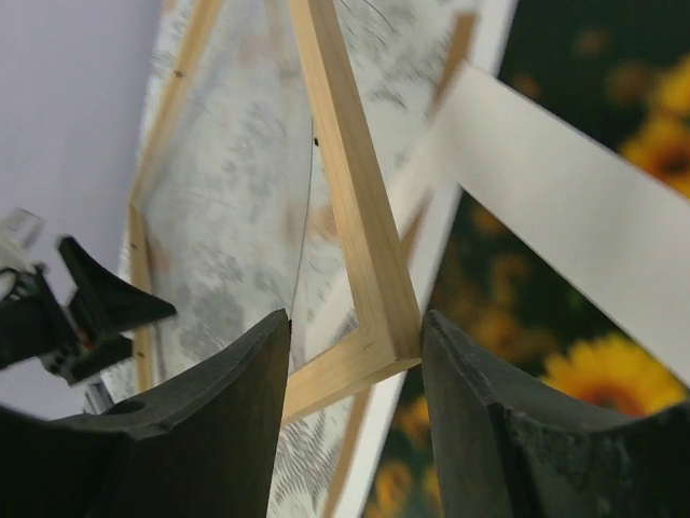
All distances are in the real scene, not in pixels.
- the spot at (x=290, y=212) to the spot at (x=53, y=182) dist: 43.1 centimetres
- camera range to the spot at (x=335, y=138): 16.8 centimetres
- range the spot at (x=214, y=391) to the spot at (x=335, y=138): 11.0 centimetres
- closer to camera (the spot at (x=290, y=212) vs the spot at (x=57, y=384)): the spot at (x=290, y=212)
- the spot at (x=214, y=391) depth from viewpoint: 8.4 centimetres
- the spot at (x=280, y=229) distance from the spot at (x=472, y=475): 29.8 centimetres
